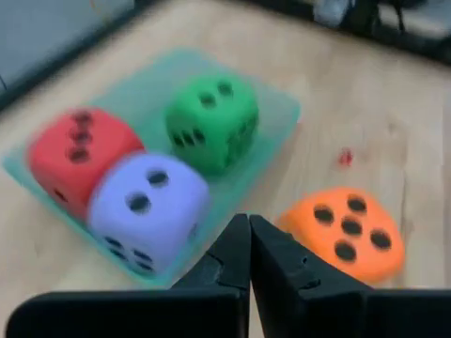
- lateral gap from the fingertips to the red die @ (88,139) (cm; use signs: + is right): -12.5
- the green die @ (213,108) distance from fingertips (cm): 21.1
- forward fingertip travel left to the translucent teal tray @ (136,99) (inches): 11.4
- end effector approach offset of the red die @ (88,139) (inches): 6.4
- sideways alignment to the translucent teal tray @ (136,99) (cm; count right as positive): -11.4
